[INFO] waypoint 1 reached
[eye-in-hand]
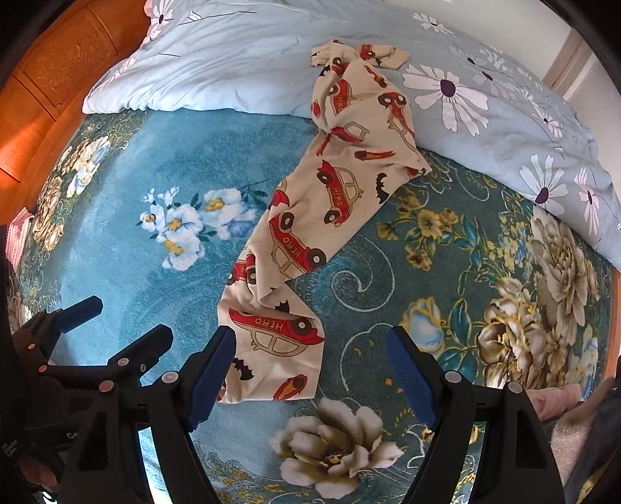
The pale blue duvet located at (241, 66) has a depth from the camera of 0.34 m.
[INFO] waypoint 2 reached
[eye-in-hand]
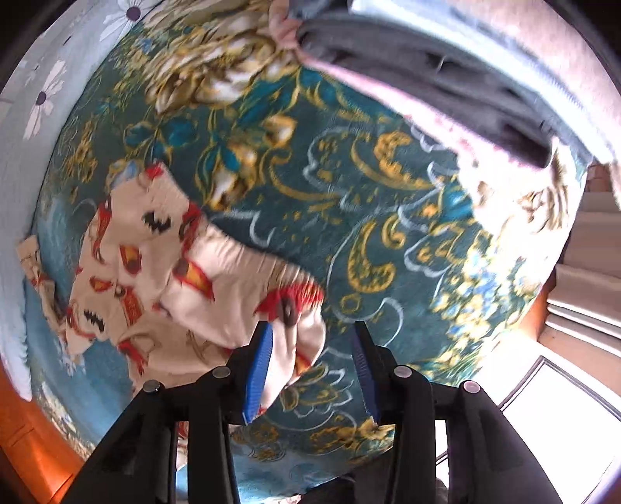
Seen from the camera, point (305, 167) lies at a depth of 0.19 m.
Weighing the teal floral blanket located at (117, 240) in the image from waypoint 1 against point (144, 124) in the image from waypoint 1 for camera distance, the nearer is the teal floral blanket located at (117, 240) in the image from waypoint 1.
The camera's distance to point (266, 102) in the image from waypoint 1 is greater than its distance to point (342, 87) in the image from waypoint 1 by 0.08 m.
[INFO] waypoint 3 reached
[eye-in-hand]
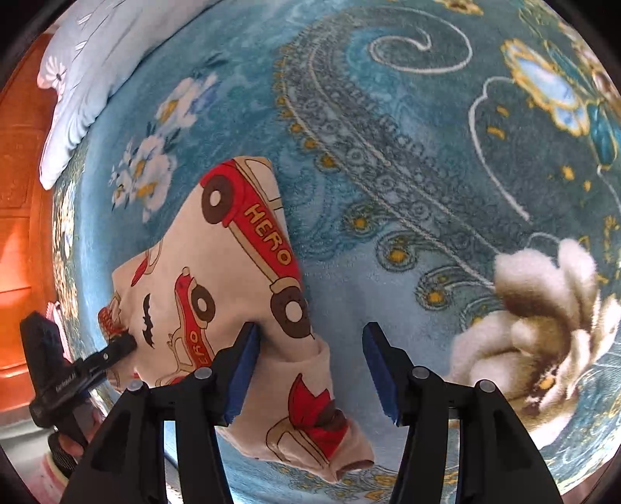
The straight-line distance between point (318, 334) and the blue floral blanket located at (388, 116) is 0.12 m.
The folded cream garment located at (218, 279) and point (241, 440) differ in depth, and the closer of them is point (241, 440).
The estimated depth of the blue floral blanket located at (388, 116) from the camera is 0.10 m.
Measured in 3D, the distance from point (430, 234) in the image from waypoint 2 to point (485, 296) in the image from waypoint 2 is 0.08 m.
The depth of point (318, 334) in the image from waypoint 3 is 0.13 m.
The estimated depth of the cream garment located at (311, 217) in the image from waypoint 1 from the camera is 0.30 m.
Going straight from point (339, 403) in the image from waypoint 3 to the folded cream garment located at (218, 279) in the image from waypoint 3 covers 0.10 m.
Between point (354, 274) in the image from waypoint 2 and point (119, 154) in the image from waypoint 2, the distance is 0.32 m.
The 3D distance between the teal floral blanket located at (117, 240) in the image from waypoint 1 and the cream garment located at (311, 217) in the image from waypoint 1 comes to 0.34 m.
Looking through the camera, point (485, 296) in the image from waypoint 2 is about 0.18 m away.
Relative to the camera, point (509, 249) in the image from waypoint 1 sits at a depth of 0.28 m.
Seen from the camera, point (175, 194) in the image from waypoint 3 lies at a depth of 0.17 m.
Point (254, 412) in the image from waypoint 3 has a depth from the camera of 0.10 m.
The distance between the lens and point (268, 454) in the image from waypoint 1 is 0.23 m.
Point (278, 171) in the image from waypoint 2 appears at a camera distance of 0.19 m.
